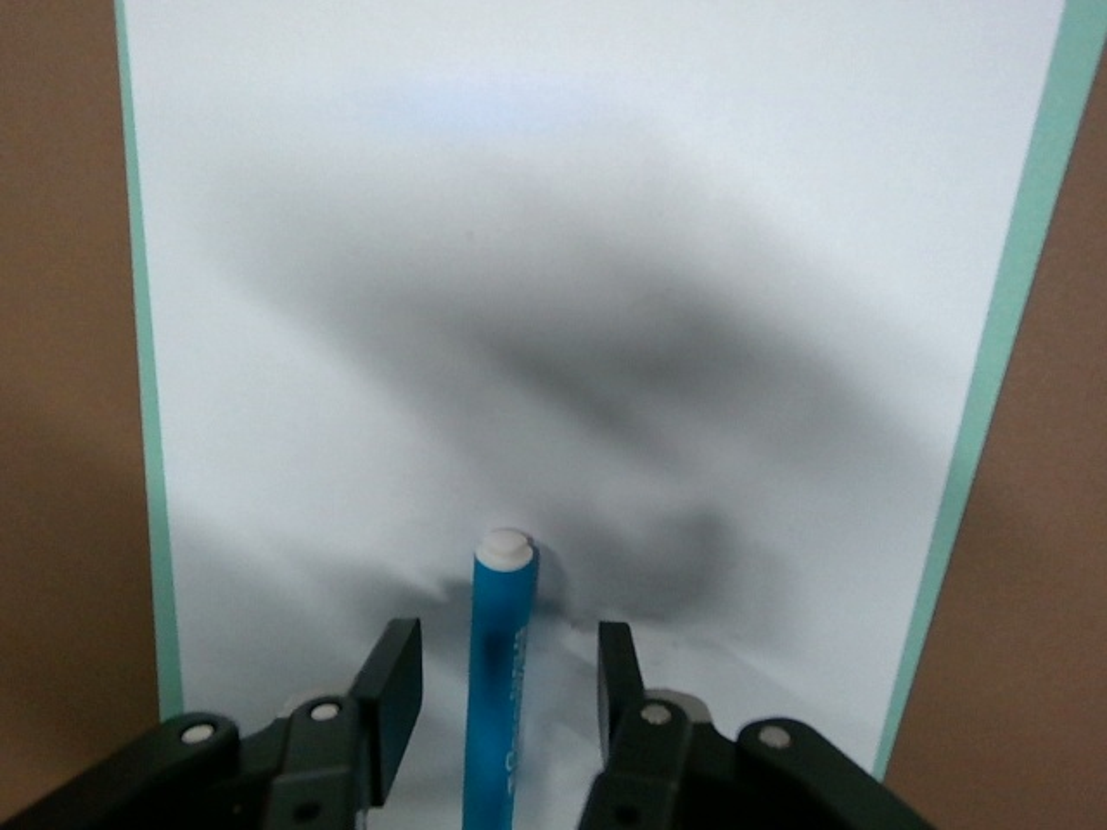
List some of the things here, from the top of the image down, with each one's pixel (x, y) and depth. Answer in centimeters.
- white paper sheet: [685, 300], 16.3 cm
- blue marker: [505, 562], 17.1 cm

